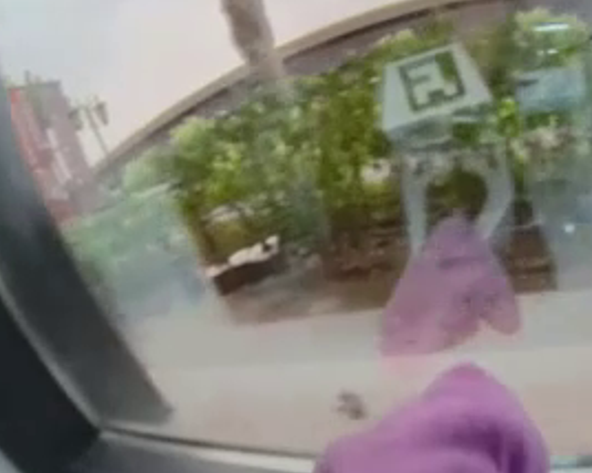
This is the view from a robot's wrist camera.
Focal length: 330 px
The camera sees the purple cloth at (420, 471) at a depth of 7 centimetres.
The photo places the point at (407, 463) at a depth of 8 centimetres.
The real-world distance between the purple cloth at (420, 471) and the point at (504, 469) is approximately 3 centimetres.
Seen from the camera, the point at (449, 445) lies at a depth of 8 centimetres.
The estimated distance from the point at (407, 463) to the point at (473, 467) is 2 centimetres.
From where the picture was taken, the point at (434, 454) is about 8 centimetres away.
From where the picture was taken, the point at (476, 443) is about 8 centimetres away.
